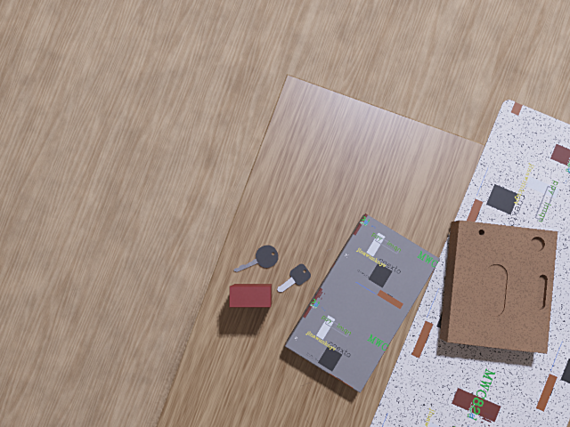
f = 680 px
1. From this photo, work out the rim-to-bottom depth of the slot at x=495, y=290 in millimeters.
3 mm
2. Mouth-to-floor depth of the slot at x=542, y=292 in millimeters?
8 mm
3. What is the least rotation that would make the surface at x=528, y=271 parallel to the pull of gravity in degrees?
90 deg
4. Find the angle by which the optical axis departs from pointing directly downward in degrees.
4 deg
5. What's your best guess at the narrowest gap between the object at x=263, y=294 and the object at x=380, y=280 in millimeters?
39 mm
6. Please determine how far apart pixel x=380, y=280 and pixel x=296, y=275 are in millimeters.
106 mm
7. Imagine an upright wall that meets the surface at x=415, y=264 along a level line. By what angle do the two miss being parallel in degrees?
90 deg
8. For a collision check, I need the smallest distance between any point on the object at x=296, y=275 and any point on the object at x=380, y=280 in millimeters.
15 mm
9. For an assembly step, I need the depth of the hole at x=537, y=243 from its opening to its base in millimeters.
7 mm
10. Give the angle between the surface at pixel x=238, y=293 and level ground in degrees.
0 deg
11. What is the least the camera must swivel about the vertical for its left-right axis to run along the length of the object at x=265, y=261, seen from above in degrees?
32 deg
